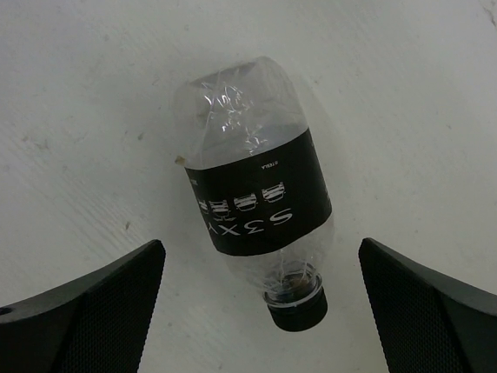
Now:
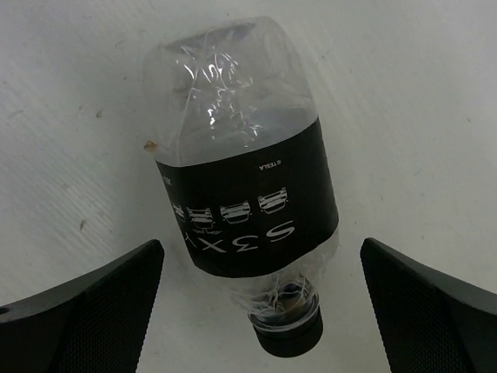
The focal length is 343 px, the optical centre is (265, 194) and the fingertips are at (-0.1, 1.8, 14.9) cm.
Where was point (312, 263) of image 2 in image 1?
[311, 247]
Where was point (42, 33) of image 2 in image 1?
[98, 78]
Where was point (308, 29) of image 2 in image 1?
[302, 61]
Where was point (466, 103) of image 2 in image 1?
[444, 112]
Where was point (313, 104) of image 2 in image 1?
[303, 119]
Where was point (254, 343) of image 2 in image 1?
[270, 326]
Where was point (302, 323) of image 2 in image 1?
[308, 299]
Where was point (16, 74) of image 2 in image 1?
[79, 110]
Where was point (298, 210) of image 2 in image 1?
[294, 200]
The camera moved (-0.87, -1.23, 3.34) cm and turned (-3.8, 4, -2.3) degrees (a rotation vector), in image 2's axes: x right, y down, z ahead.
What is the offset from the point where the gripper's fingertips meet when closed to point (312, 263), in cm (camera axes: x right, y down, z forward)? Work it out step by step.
In image 1: (311, 247)
Lens distortion: small
With the camera's turn undone = (311, 247) rotated by (3.8, -4, 2.3) degrees = (285, 225)
Parallax in y = 225 - 263 = -38 px
Pixels from centre = 225 - 194 = 31 px
Depth = (focal length · move down - pixels from centre · move ahead) / parallax = (343 · (-1.23) - 31 · 3.34) / (-38) = (-421.89 - 103.54) / (-38) = -525.43 / (-38) = 13.8 cm
Right of the camera = (x - centre x) · depth / focal length = (312 - 265) · 13.8 / 343 = 1.9 cm
Down from the camera = (y - centre y) · depth / focal length = (263 - 194) · 13.8 / 343 = 2.8 cm
From the fingertips = (right, down, depth) - fingertips = (1.9, 2.8, 13.8) - (-0.1, 1.8, 14.9) = (2.0, 1.0, -1.1) cm
Between the fingers? maybe
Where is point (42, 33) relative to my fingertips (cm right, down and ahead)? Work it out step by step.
In image 1: (98, 78)
Lens distortion: small
With the camera's turn undone = (98, 78) rotated by (3.8, -4, 2.3) degrees = (68, 39)
Parallax in x = 68 - 42 = 26 px
Pixels from centre = 68 - 265 = -197 px
Depth = (focal length · move right - pixels from centre · move ahead) / parallax = (343 · (-0.87) - (-197) · 3.34) / 26 = (-298.41 - (-657.98)) / 26 = 359.57 / 26 = 13.8 cm
Right of the camera ≈ -9.1 cm
Down from the camera ≈ -6.6 cm
From the fingertips = (right, down, depth) - fingertips = (-9.1, -6.6, 13.8) - (-0.1, 1.8, 14.9) = (-9.0, -8.4, -1.1) cm
Between the fingers? no
